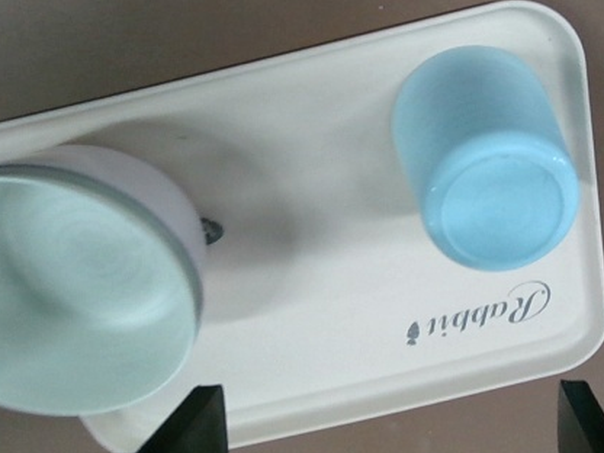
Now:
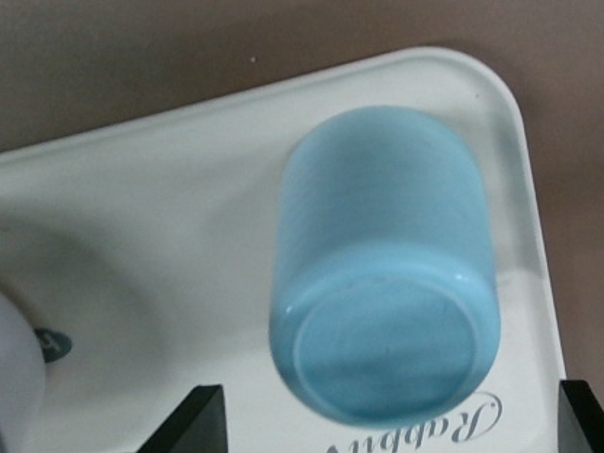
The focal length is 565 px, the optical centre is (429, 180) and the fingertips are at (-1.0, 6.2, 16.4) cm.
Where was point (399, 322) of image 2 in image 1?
[512, 190]
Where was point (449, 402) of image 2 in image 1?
[541, 251]
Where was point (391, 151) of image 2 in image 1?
[496, 76]
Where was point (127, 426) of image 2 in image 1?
[261, 298]
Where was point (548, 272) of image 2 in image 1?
[596, 181]
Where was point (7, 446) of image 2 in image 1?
[205, 291]
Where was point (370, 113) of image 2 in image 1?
[469, 51]
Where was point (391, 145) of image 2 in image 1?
[494, 72]
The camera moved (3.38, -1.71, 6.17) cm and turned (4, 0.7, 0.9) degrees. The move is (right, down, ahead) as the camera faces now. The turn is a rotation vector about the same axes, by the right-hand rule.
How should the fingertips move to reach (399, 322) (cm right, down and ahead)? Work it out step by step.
Same point in image 1: (512, 190)
Lens distortion: small
With the camera's turn undone = (512, 190) rotated by (-4, -0.7, -0.9) degrees = (506, 228)
Disparity in x = 506 - 399 = 107 px
Pixels from centre = 506 - 429 = 77 px
Depth = (focal length · move right - pixels from centre · move ahead) / disparity = (565 · 3.38 - 77 · 6.17) / 107 = (1909.7 - 475.09) / 107 = 1434.61 / 107 = 13.4 cm
Right of the camera = (x - centre x) · depth / focal length = (399 - 429) · 13.4 / 565 = -0.7 cm
Down from the camera = (y - centre y) · depth / focal length = (322 - 180) · 13.4 / 565 = 3.4 cm
Offset = (right, down, depth) - fingertips = (-0.7, 3.4, 13.4) - (-1.0, 6.2, 16.4) = (0.3, -2.8, -3.0) cm
Between the fingers? no
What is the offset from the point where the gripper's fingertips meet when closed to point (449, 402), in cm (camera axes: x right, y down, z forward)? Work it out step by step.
Same point in image 1: (541, 251)
Lens distortion: small
With the camera's turn undone = (541, 251) rotated by (-4, -0.7, -0.9) degrees = (536, 290)
Disparity in y = 290 - 402 = -112 px
Pixels from centre = 290 - 180 = 110 px
Depth = (focal length · move down - pixels from centre · move ahead) / disparity = (565 · (-1.71) - 110 · 6.17) / (-112) = (-966.15 - 678.7) / (-112) = -1644.85 / (-112) = 14.7 cm
Right of the camera = (x - centre x) · depth / focal length = (449 - 429) · 14.7 / 565 = 0.5 cm
Down from the camera = (y - centre y) · depth / focal length = (402 - 180) · 14.7 / 565 = 5.8 cm
Offset = (right, down, depth) - fingertips = (0.5, 5.8, 14.7) - (-1.0, 6.2, 16.4) = (1.5, -0.4, -1.7) cm
Between the fingers? yes
